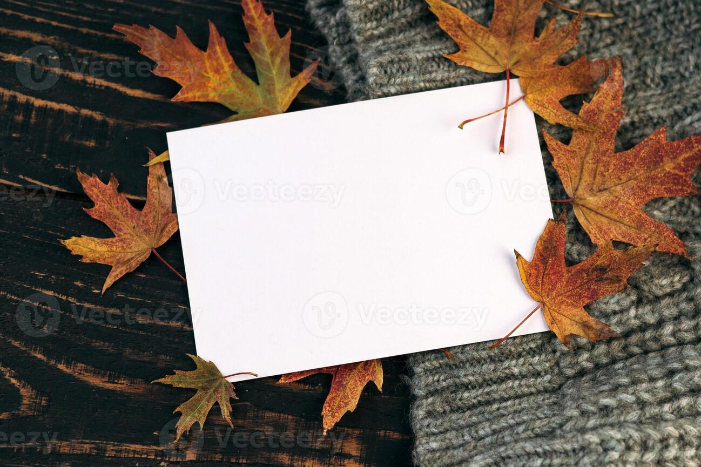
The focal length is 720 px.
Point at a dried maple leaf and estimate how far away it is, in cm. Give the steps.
Pixel: (222, 67)
Edges: (114, 28), (308, 80)
Apparent size = sqrt((308 - 114)^2 + (80 - 28)^2) = 201 px
Real size: about 8.2 cm
Distance from the camera = focal length * real size / apparent size = 720 * 8.2 / 201 = 29.4 cm
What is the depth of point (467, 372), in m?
0.291
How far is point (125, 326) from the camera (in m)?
0.289
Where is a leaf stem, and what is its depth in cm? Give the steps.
Pixel: (505, 112)
Edges: (501, 152), (509, 70)
Apparent size = sqrt((509 - 501)^2 + (152 - 70)^2) = 82 px
Real size: about 3.3 cm
Distance from the camera = focal length * real size / apparent size = 720 * 3.3 / 82 = 29.0 cm
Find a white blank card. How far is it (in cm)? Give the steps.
Pixel: (359, 229)
Edges: (184, 262), (547, 190)
Apparent size = sqrt((547 - 184)^2 + (262 - 190)^2) = 370 px
Real size: about 14.9 cm
Distance from the camera = focal length * real size / apparent size = 720 * 14.9 / 370 = 29.0 cm
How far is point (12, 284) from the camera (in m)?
0.289
